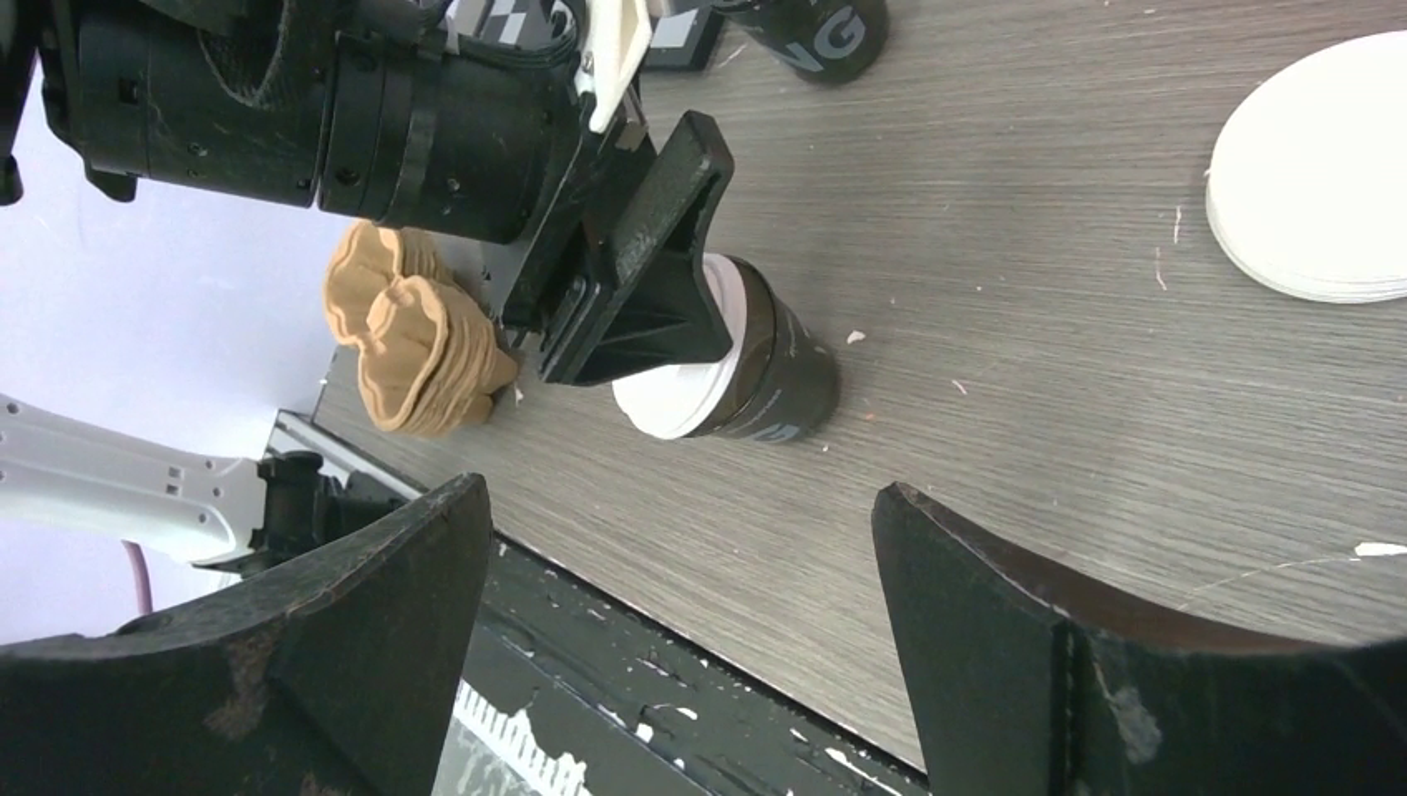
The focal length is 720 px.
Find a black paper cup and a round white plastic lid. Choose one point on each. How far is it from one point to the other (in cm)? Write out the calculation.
Black paper cup: pixel (759, 397), depth ≈ 32.5 cm
Round white plastic lid: pixel (1306, 178), depth ≈ 25.4 cm
Offset in the image plane ≈ 20.5 cm
Depth offset = 32.5 − 25.4 = 7.1 cm
Distance = √(offset in the image plane² + depth offset²) = √(20.5² + 7.1²) = 21.7 cm
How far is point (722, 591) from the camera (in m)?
0.41
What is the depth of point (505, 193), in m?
0.20
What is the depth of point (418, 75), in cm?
18.2
